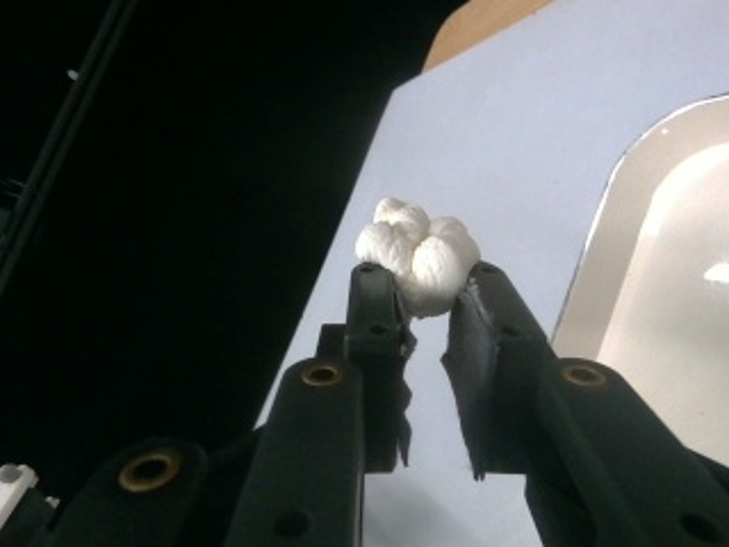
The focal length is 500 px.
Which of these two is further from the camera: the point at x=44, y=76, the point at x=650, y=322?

point at x=44, y=76

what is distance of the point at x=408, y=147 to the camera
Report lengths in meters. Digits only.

0.419

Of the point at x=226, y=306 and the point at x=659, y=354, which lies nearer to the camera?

point at x=659, y=354

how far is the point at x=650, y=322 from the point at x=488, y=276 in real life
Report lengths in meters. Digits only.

0.109

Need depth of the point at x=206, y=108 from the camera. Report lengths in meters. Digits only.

0.929

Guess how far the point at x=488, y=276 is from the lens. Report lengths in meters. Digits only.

0.096

